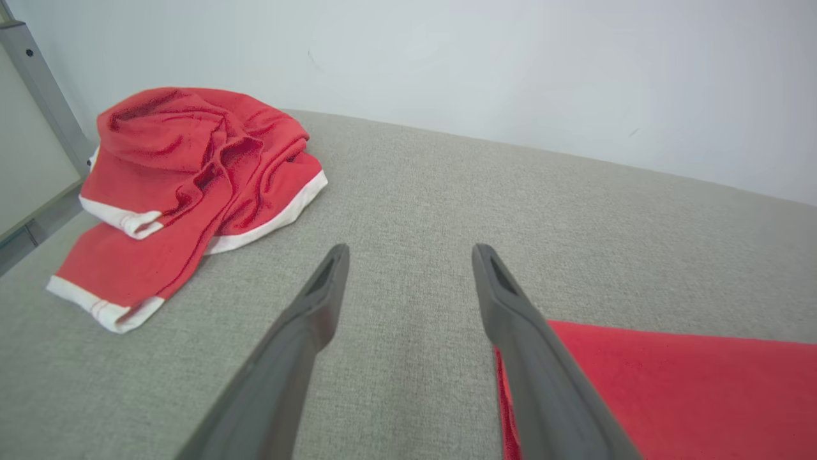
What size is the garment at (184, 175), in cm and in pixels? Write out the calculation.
True size ≈ 18.5 cm
Edge pixels: (68, 255), (279, 111)
Size in the image = √((279 - 68)² + (255 - 111)²) = 255 px
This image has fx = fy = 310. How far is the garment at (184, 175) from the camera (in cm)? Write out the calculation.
Distance from the camera = focal length × true size / size in the image = 310 × 18.5 / 255 = 22.5 cm
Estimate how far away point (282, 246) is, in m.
0.21
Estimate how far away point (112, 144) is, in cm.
20.4
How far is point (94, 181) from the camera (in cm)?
21.6
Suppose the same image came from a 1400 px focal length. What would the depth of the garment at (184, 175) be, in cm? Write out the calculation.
Distance from the camera = focal length × true size / size in the image = 1400 × 18.5 / 255 = 101.6 cm
